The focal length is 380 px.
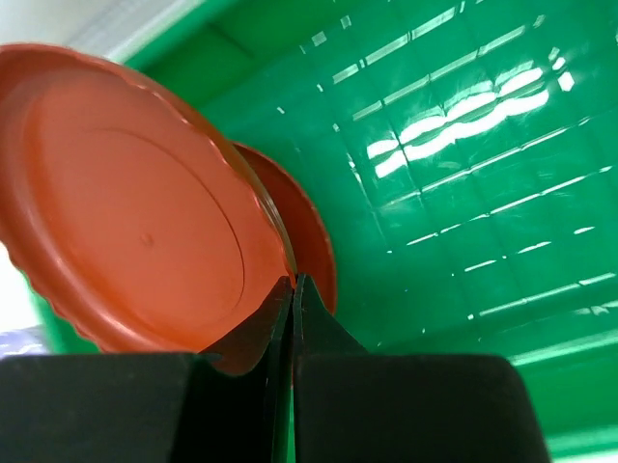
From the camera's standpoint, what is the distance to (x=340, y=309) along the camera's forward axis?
0.233 m

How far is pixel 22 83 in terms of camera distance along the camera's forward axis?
147 mm

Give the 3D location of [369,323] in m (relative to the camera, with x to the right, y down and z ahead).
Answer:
(0.035, 0.053, 0.228)

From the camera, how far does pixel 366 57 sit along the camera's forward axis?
21.1 cm

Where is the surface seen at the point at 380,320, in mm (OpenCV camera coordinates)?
(41, 51, 225)

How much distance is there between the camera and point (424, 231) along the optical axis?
0.211 m

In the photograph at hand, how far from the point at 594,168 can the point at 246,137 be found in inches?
7.44

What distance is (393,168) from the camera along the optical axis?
213 millimetres

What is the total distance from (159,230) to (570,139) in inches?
7.77

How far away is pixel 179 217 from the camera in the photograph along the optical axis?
0.516ft

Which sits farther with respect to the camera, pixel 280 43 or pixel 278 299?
pixel 280 43

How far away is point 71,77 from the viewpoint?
0.464 ft

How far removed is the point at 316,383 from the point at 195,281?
14.9 centimetres

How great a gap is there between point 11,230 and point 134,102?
10.4cm

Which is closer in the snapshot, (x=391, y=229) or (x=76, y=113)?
(x=76, y=113)

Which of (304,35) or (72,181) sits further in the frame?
(304,35)

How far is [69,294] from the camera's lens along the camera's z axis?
19.6cm

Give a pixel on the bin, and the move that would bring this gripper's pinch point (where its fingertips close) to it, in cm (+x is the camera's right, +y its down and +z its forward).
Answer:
[463, 193], offset (8.7, -4.1, 5.3)
